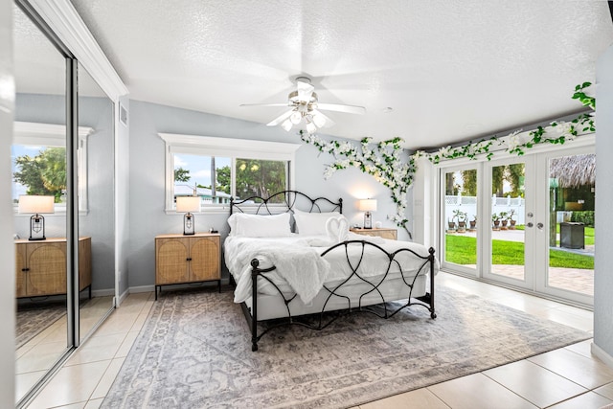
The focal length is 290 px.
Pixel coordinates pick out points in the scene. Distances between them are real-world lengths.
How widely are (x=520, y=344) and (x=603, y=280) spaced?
2.65 ft

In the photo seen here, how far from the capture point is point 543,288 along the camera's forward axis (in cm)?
390

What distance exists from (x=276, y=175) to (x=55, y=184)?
312cm

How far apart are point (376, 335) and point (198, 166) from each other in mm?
3407

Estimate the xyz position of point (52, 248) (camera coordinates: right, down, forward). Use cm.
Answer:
(-179, 31, 206)

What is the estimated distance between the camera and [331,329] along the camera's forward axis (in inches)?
109

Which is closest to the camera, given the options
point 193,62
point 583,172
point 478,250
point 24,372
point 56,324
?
point 24,372

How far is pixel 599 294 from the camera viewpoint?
91.7 inches

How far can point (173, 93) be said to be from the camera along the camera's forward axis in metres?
3.69

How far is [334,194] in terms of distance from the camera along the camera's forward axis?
5230 millimetres

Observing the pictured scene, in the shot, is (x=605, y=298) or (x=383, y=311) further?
(x=383, y=311)

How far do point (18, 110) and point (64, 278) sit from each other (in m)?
1.24

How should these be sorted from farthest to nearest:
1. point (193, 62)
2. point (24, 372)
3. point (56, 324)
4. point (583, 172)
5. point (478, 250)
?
point (478, 250)
point (583, 172)
point (193, 62)
point (56, 324)
point (24, 372)

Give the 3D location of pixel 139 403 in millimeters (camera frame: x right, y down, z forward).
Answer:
(-990, 1180, 1729)

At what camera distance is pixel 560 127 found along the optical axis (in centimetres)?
353

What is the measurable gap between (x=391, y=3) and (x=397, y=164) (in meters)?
4.06

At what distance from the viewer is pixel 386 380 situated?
1.96m

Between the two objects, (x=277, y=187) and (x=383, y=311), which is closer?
(x=383, y=311)

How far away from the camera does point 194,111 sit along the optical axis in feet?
14.4

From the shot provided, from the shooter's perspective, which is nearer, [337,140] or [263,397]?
[263,397]

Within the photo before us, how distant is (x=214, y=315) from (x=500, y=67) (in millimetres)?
3665

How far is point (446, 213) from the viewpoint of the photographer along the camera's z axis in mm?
5539

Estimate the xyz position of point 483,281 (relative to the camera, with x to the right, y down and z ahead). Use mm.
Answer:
(2832, 1228, 4680)
